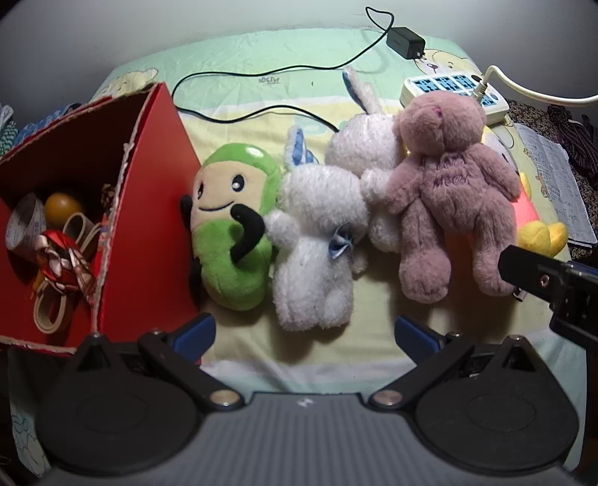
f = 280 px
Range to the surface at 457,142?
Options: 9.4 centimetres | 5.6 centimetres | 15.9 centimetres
15.9 centimetres
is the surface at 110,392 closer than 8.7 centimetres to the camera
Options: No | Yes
Yes
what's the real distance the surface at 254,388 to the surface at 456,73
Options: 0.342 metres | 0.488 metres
0.488 metres
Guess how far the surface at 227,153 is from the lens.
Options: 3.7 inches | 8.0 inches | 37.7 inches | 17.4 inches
8.0 inches
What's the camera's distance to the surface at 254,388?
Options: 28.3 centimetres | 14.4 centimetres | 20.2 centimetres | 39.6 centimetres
20.2 centimetres
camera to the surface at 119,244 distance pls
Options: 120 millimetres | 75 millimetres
120 millimetres
